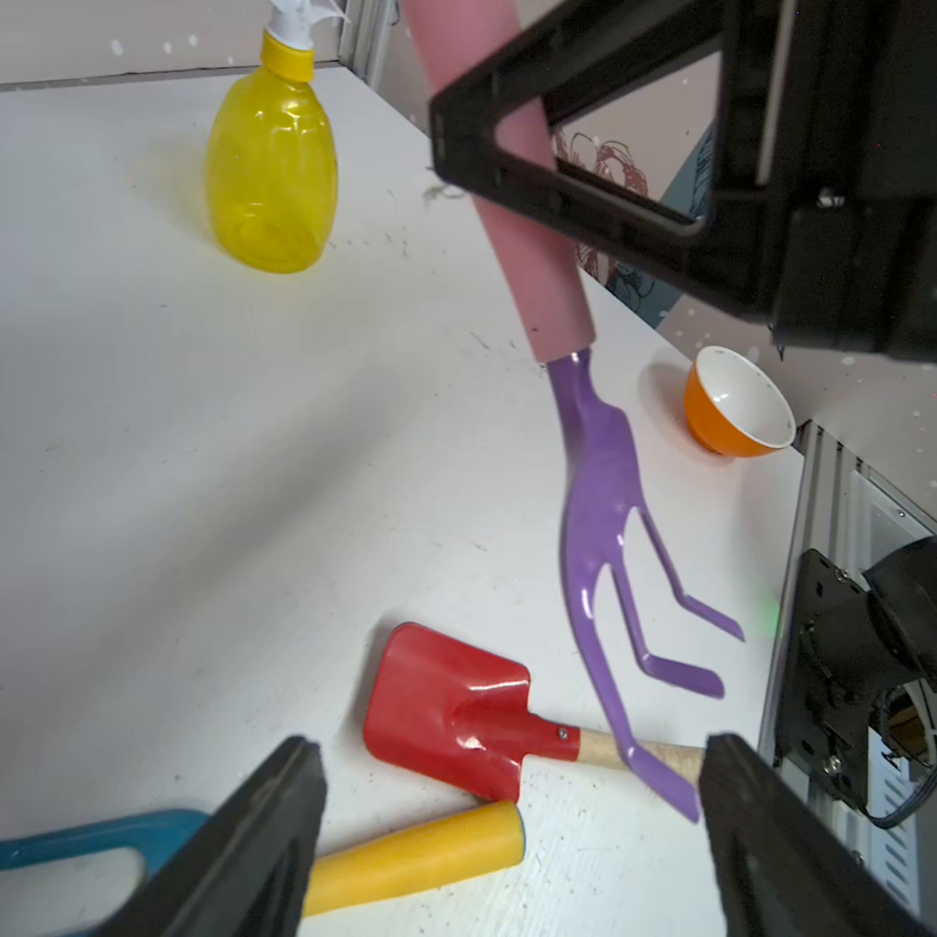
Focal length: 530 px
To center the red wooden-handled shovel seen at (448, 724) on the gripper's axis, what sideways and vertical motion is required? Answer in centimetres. left by 3.5 cm, down by 15.4 cm
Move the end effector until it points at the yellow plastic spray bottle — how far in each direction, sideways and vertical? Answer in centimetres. left by 15.9 cm, up by 10.0 cm
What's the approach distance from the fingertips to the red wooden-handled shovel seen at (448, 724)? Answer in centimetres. 12.5 cm
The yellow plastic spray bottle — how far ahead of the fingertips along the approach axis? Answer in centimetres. 33.1 cm
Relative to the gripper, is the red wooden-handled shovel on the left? yes
